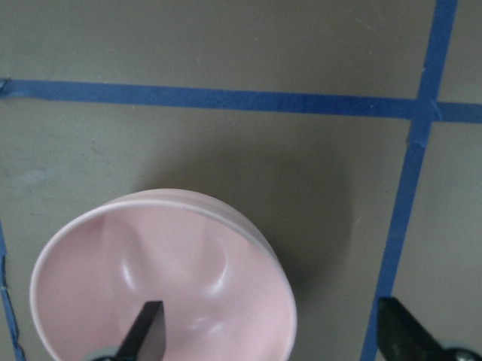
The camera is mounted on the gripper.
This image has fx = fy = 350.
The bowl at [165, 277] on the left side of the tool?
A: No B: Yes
B

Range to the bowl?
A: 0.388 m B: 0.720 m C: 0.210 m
C

